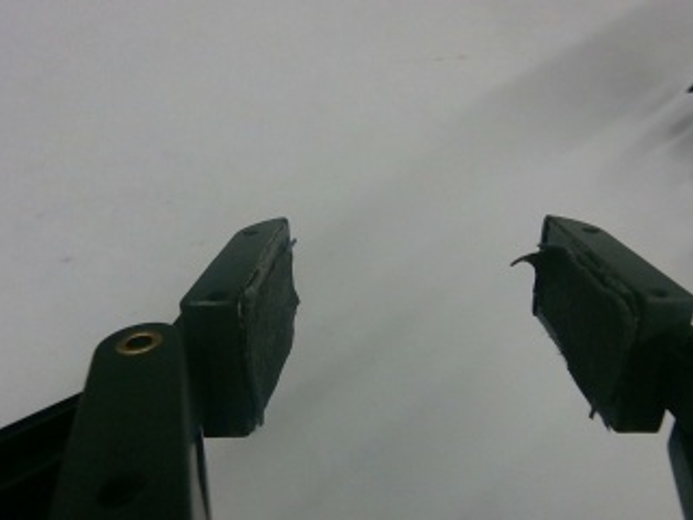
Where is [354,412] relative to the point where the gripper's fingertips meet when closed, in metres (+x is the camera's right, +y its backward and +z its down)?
(-0.016, -0.061, 0.049)

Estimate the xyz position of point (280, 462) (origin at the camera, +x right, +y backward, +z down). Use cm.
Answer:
(-2.3, -16.6, 7.1)

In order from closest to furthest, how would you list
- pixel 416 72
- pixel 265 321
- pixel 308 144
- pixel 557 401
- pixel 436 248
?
pixel 265 321 < pixel 557 401 < pixel 436 248 < pixel 308 144 < pixel 416 72

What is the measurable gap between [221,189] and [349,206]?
5.7 centimetres

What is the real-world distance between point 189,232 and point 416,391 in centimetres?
11.4

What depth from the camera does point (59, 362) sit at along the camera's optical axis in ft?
0.586

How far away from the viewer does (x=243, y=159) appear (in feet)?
0.728

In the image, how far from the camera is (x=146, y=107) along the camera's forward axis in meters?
0.233

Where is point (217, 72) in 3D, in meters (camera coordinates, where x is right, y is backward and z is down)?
(-0.065, -0.245, -0.096)

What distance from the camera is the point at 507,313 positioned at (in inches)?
7.60

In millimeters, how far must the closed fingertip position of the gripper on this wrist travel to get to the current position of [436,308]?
83

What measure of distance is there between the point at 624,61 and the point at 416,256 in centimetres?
18.7

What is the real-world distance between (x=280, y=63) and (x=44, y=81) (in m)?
0.113

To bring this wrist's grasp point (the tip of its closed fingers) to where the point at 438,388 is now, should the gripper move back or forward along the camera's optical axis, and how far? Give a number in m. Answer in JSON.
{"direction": "forward", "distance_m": 0.066}

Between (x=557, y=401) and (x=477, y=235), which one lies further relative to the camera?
(x=477, y=235)

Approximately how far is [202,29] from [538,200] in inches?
7.80

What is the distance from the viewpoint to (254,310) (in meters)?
0.079

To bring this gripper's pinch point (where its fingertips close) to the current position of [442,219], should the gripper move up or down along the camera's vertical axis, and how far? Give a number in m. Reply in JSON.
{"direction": "up", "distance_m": 0.026}

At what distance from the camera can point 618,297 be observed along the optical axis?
0.075 meters

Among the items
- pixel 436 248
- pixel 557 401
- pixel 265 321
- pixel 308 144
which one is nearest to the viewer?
pixel 265 321

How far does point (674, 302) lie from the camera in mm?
68

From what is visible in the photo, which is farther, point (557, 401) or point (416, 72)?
point (416, 72)

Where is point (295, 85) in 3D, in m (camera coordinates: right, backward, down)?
(-0.026, -0.244, -0.090)

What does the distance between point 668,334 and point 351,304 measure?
132 mm

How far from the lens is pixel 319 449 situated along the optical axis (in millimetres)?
168

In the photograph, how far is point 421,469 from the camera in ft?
0.544

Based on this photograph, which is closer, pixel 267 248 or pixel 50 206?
pixel 267 248
